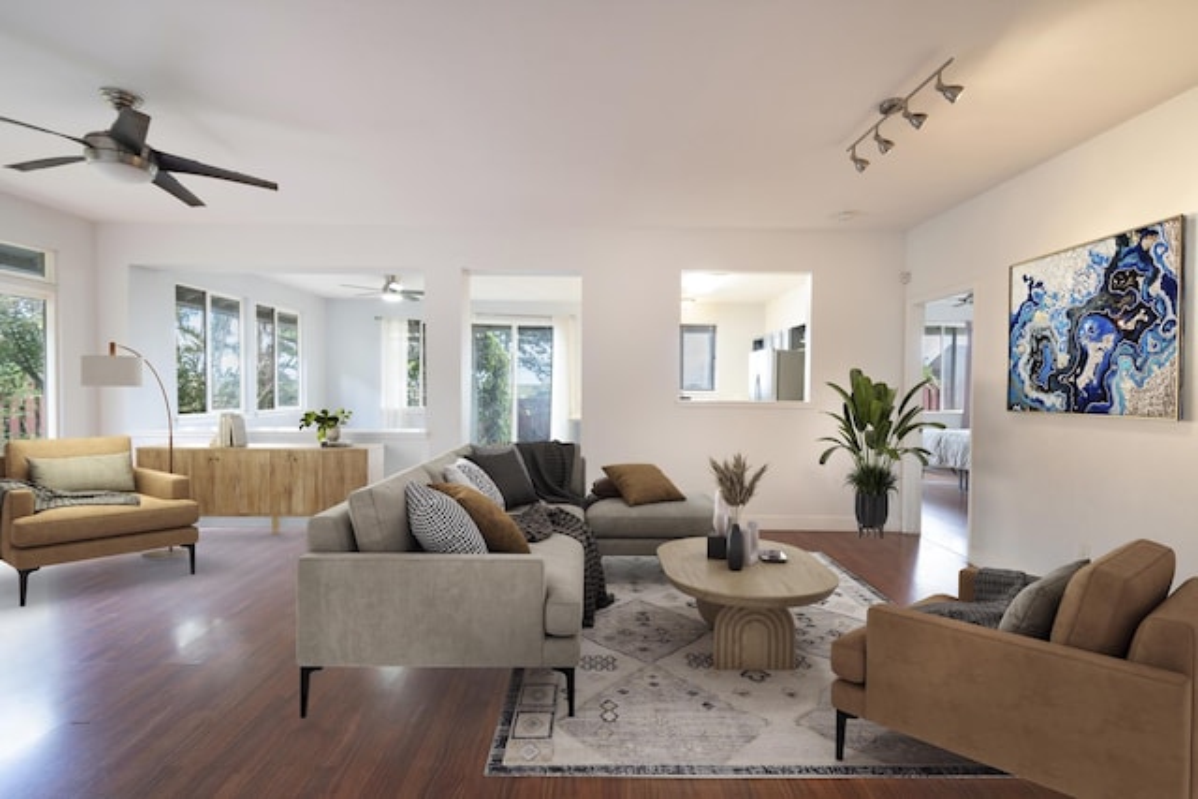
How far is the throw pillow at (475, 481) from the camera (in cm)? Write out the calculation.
Edges: (444, 469), (504, 501)
Actual span ≈ 40.5 cm
Span in the image = √((504 - 444)² + (501 - 469)²) = 68 px
Focal length ≈ 580 px
Distance from the camera = focal length × actual span / span in the image = 580 × 40.5 / 68 = 345.4 cm
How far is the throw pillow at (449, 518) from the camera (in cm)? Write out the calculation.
Edges: (412, 481), (463, 554)
Actual span ≈ 36.0 cm
Span in the image = √((463 - 412)² + (554 - 481)²) = 89 px
Distance from the camera = focal length × actual span / span in the image = 580 × 36.0 / 89 = 234.6 cm
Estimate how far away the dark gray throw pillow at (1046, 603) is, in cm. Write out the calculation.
Edges: (1081, 559), (1037, 639)
Actual span ≈ 27.4 cm
Span in the image = √((1081 - 1037)² + (639 - 559)²) = 91 px
Distance from the camera = focal length × actual span / span in the image = 580 × 27.4 / 91 = 174.6 cm
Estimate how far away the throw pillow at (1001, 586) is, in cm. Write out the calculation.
Edges: (973, 579), (1037, 579)
Actual span ≈ 26.7 cm
Span in the image = 1037 - 973 = 64 px
Distance from the camera = focal length × actual span / span in the image = 580 × 26.7 / 64 = 242.0 cm
